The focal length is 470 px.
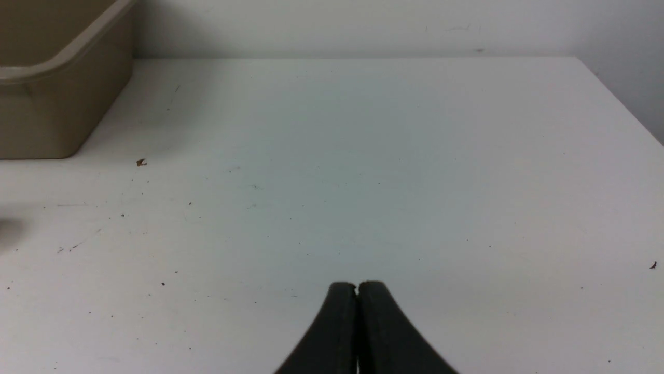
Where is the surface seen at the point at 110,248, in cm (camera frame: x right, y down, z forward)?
(-15.7, 3.6, 32.1)

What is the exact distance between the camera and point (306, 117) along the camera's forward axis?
0.46 m

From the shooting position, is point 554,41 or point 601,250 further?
point 554,41

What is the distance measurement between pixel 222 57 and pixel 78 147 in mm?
218

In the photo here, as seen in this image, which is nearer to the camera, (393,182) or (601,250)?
(601,250)

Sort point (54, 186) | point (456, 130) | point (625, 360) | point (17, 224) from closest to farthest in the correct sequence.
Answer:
1. point (625, 360)
2. point (17, 224)
3. point (54, 186)
4. point (456, 130)

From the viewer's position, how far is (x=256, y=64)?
0.55 meters

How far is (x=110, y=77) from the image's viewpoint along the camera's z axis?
1.408 feet

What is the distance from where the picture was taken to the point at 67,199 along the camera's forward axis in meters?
0.36

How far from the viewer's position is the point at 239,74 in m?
0.53

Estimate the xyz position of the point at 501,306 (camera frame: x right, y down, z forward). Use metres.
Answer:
(0.097, 0.068, 0.287)

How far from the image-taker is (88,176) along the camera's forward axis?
0.38m

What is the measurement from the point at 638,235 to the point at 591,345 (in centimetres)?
11.3

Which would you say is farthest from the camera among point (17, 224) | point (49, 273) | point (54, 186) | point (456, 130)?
point (456, 130)

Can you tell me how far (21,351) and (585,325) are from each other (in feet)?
1.05

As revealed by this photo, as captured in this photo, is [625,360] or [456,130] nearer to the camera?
[625,360]

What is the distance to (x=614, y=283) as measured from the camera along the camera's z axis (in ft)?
0.99

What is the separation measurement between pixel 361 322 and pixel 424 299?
7.90 inches

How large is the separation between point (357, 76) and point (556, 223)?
10.81 inches

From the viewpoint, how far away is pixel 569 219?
34.8cm

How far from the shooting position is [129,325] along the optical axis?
0.897 feet

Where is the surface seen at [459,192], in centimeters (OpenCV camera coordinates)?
(9.3, -0.2, 37.1)

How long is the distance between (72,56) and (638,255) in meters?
0.42
